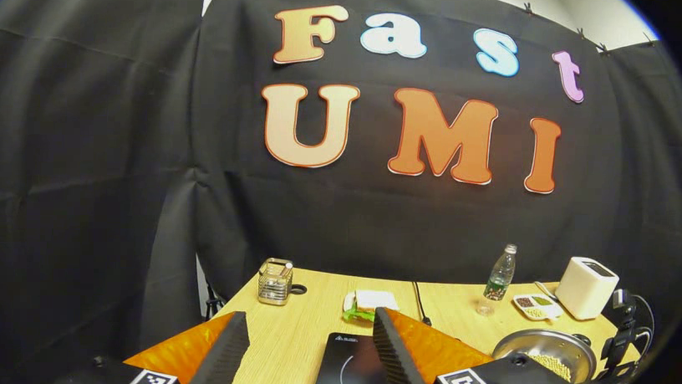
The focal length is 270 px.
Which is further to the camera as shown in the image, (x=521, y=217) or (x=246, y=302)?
(x=521, y=217)

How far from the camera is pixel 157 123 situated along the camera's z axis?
0.685m

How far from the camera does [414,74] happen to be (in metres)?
0.752

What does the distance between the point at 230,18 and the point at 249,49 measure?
221 millimetres

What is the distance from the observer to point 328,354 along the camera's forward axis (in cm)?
35.3

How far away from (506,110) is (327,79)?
607 millimetres

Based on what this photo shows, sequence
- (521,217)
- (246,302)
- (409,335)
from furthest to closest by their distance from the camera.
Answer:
(521,217), (246,302), (409,335)

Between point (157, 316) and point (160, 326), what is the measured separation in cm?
4.7

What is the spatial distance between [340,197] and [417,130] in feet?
1.083

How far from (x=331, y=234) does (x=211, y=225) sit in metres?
0.429

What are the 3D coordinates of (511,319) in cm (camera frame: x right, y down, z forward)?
(46.6, 36.9, 52.2)

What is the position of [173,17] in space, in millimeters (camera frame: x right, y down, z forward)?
(-590, -751, 639)

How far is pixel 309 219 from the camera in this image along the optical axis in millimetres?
832

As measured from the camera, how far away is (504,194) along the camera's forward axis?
0.755 metres

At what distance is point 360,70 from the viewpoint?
770mm

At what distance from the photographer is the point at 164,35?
0.627 metres

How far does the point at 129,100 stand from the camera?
1.836 feet

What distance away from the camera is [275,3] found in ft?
2.550

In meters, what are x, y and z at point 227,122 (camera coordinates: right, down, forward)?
(-0.389, -0.279, 0.844)

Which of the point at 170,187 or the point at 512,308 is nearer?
the point at 512,308

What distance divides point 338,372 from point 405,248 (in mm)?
551

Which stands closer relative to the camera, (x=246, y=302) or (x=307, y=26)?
(x=246, y=302)

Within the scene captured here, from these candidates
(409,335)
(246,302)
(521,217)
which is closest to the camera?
(409,335)
